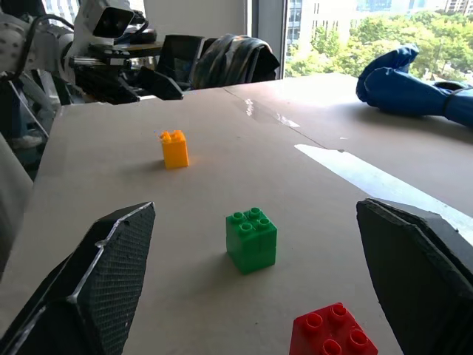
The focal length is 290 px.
The longest measurement of the yellow cube located at 174,144 is around 4.5 cm.
The width of the yellow cube located at 174,144 is 3.1 cm.
Looking through the camera, the green cube located at 252,233 is about 21.8 cm away.
In reality, the green cube located at 252,233 is 4.0 cm wide.
From where the picture was taken, the red cube located at 327,330 is about 15.1 cm away.
